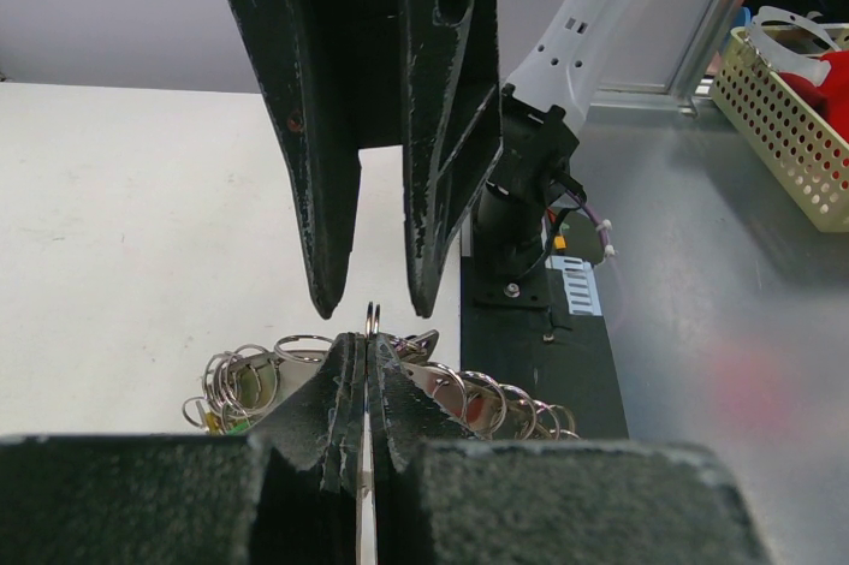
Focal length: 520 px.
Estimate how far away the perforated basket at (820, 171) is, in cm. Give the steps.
True span ≈ 7.4 cm
Edge pixels: (767, 164), (819, 116)
Apparent span = √((819 − 767)² + (164 − 116)²) = 71 px
Depth = focal length × true span ÷ apparent span = 520 × 7.4 ÷ 71 = 54.2 cm
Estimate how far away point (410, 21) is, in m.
0.136
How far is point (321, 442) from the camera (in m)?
0.073
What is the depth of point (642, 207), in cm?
56.4
